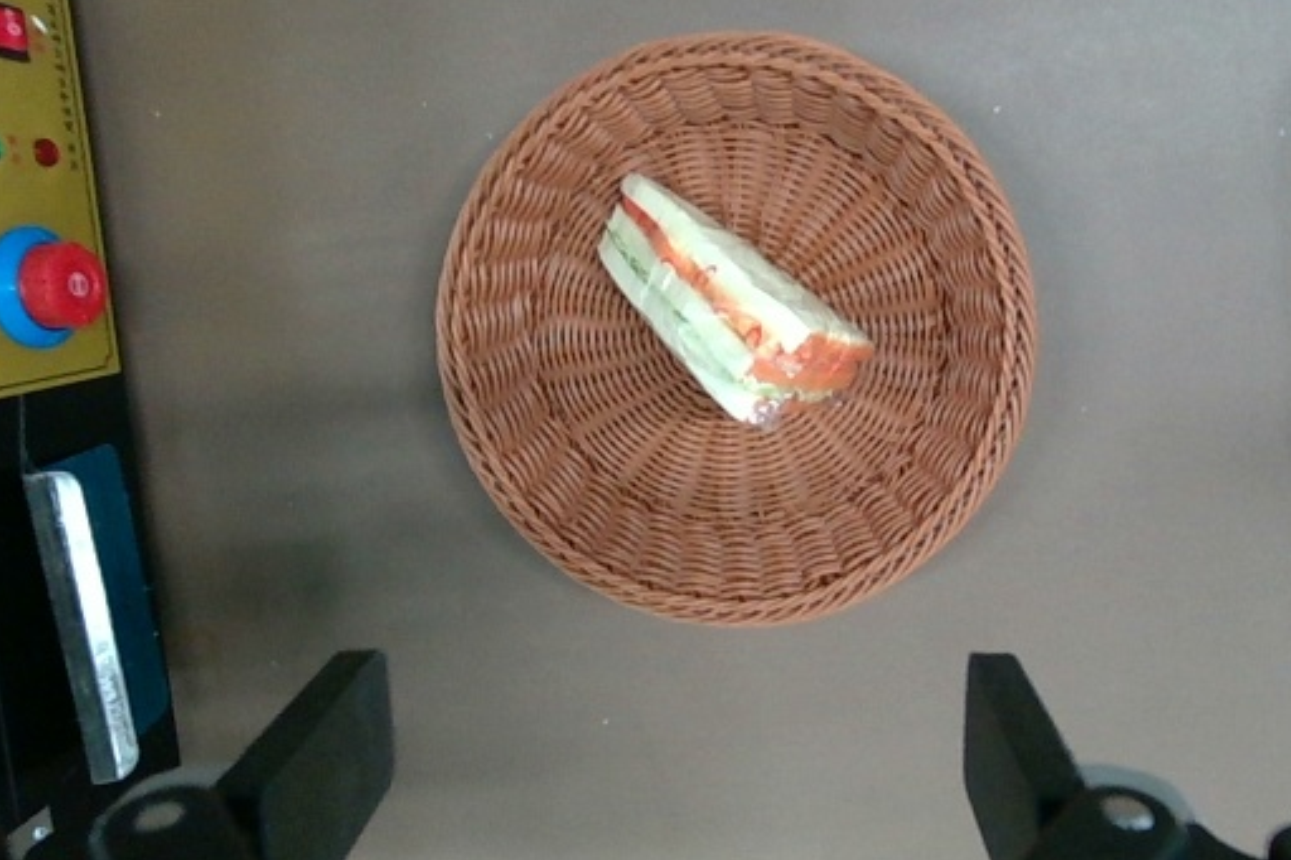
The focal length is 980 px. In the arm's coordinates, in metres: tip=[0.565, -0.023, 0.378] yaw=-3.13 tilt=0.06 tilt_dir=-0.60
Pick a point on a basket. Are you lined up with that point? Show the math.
Basket: pixel (692, 515)
Where the gripper would land: (752, 400)
Gap right in the picture ≈ -0.040 m
Gap up in the picture ≈ -0.086 m
Picture right, in the arm's axes = (cos(yaw), sin(yaw)) = (cos(-3.13), sin(-3.13)) = (-1.000, -0.012)
Picture up, in the arm's axes = (-sin(yaw), cos(yaw)) = (0.012, -1.000)
Move = gap right × picture right + gap up × picture up = -0.040 × (-1.000, -0.012) + (-0.086) × (0.012, -1.000) = (0.039, 0.086) m
New position = tip + move = (0.565, -0.023) + (0.039, 0.086) = (0.604, 0.063) m
Distance to move = √(0.039² + 0.086²) = 0.094 m
Lined up (within 0.02 m)? 0.094 ≥ 0.02, so no
